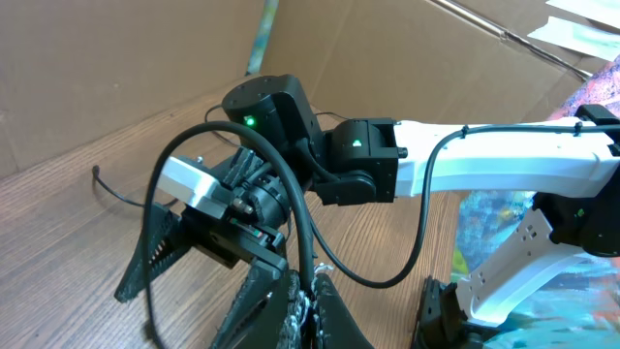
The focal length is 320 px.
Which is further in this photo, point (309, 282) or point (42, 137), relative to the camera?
point (42, 137)

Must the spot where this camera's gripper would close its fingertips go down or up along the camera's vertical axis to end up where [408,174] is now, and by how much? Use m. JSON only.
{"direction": "up", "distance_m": 0.035}

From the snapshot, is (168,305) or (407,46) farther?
(407,46)

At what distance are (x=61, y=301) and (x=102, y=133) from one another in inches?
14.23

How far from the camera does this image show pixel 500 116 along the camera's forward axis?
0.84 meters

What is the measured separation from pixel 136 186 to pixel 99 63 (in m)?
0.23

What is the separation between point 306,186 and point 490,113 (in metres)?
0.75

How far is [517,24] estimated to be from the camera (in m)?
0.74

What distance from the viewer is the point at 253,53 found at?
1024mm

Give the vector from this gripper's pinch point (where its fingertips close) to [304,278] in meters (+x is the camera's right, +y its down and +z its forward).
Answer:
(-0.001, -0.002, 0.001)

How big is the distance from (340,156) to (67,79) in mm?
531

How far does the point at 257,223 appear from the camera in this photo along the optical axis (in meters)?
0.26

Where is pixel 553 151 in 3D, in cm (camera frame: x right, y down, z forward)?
(20.8, -2.0, 26.7)

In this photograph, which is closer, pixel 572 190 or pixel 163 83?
pixel 572 190

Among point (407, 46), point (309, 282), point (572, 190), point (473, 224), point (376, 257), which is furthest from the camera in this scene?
point (473, 224)

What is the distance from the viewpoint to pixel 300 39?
3.251ft

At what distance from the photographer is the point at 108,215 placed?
547mm

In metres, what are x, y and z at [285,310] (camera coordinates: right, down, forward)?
(-0.006, 0.029, 0.068)

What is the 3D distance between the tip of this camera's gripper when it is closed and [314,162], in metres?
0.20

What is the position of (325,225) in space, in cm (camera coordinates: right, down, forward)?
(3.4, 11.4, 71.7)

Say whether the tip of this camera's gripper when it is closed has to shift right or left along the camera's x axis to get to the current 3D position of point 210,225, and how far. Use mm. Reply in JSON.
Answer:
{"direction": "left", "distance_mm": 91}

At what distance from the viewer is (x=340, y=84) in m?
1.00

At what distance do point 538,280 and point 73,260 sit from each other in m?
0.65

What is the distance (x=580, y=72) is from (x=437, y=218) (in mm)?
480

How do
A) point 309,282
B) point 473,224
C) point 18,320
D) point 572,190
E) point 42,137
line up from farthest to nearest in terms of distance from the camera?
1. point 473,224
2. point 42,137
3. point 18,320
4. point 572,190
5. point 309,282

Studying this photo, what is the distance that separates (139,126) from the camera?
2.384 ft

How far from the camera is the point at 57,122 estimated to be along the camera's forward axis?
560 mm
